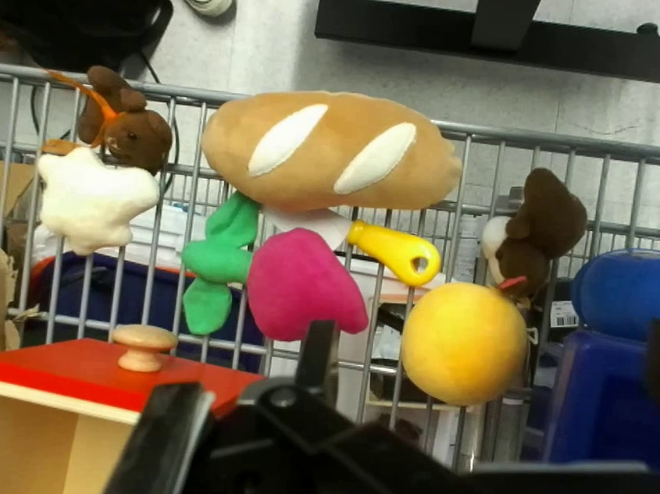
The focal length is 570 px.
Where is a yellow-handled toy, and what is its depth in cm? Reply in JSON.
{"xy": [397, 251], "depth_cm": 32.7}
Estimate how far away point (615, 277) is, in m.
0.278
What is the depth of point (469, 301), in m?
0.295
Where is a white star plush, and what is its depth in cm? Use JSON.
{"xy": [92, 198], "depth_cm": 32.4}
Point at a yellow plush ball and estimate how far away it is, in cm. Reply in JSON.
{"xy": [465, 344], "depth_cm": 28.6}
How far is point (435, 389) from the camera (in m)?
0.298
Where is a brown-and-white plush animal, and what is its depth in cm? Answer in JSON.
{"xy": [537, 229], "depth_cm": 29.8}
